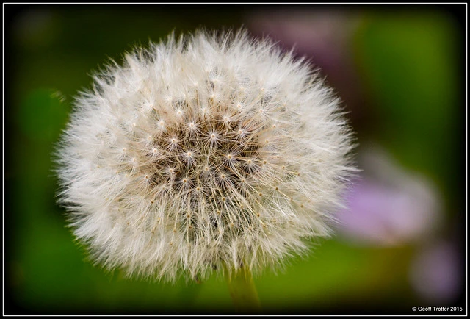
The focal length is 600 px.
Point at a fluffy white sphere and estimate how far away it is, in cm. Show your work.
Position in the image: (203, 157)
Endpoints: (62, 186), (348, 128)
Size in the image = sqrt((348 - 62)^2 + (186 - 128)^2) = 292 px
Real size: about 4.4 cm
Distance from the camera = focal length * real size / size in the image = 600 * 4.4 / 292 = 9.0 cm
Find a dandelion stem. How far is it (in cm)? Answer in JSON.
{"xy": [244, 291], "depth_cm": 9.3}
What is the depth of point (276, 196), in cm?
9.1
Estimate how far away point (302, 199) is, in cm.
9.3
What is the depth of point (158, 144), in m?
0.090
